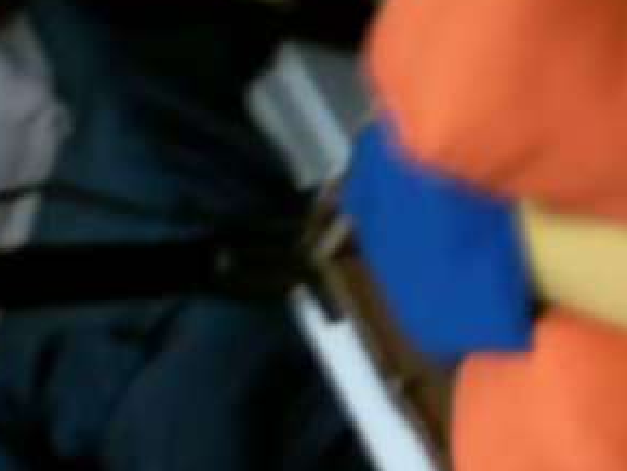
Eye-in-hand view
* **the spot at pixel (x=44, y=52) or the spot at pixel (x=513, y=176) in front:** the spot at pixel (x=513, y=176)
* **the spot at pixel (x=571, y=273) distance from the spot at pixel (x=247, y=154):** 0.77m
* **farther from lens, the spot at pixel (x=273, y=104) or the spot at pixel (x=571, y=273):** the spot at pixel (x=273, y=104)
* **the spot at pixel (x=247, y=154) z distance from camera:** 0.93m
